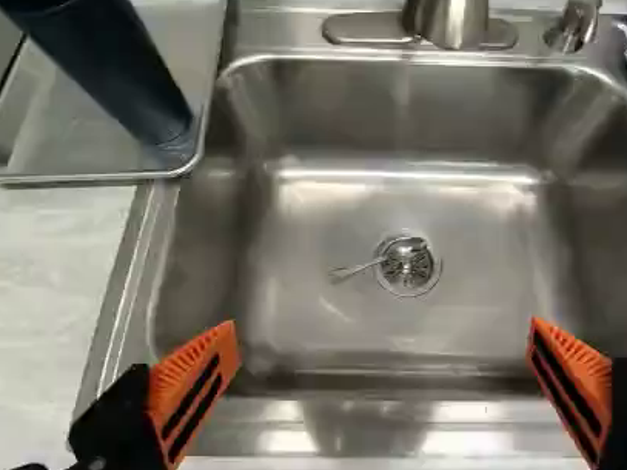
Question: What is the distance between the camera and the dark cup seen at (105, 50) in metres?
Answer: 0.326

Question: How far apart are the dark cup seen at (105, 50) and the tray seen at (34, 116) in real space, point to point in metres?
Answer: 0.224

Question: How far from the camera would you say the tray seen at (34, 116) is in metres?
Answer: 0.488

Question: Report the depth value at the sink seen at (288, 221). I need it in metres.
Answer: 0.611

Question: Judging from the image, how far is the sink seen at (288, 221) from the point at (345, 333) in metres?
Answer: 0.201

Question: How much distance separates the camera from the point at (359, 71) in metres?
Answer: 0.491

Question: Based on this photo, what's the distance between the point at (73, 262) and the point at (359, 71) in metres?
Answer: 0.393

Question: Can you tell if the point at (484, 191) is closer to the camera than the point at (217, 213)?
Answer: no

